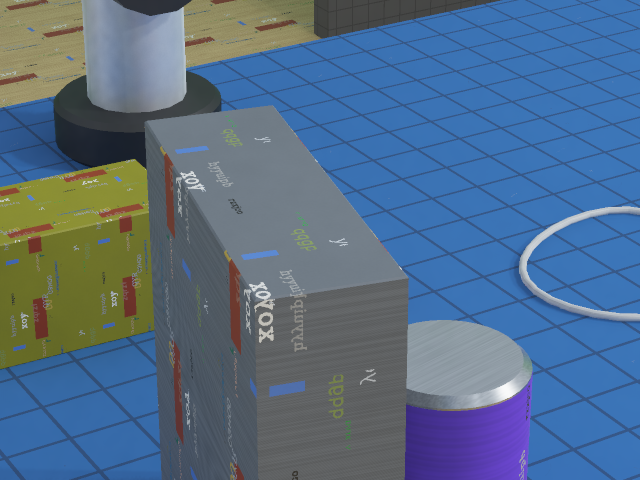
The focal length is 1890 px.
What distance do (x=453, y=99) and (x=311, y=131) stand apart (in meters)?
0.119

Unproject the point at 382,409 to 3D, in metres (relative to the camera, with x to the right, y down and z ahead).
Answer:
(0.024, 0.065, 0.722)

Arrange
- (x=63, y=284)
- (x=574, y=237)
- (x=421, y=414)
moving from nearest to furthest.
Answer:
1. (x=421, y=414)
2. (x=63, y=284)
3. (x=574, y=237)

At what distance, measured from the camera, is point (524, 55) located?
1457 millimetres

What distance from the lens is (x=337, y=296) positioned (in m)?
0.694

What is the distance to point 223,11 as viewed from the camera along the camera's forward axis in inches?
157.66

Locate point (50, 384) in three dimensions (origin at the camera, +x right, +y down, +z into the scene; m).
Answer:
(-0.145, 0.078, 1.016)

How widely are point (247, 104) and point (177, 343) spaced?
0.556m

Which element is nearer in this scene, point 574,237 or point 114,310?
point 114,310

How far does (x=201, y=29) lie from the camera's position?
12.815ft

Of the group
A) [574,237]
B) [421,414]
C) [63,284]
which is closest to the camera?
[421,414]

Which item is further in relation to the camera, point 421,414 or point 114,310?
point 114,310

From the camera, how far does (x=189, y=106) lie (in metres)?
1.275

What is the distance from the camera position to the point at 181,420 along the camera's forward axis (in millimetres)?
849

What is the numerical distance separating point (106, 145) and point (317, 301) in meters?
0.584

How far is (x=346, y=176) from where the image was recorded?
125.7 centimetres

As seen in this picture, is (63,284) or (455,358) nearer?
(455,358)

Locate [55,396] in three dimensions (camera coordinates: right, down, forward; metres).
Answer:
(-0.141, 0.083, 1.005)

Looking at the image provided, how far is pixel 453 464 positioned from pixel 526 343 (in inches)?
10.28

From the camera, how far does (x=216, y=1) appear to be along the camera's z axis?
406.2 centimetres

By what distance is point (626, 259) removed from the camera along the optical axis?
114.7 centimetres

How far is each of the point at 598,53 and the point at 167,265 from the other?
0.708m

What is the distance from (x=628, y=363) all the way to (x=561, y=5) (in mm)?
588
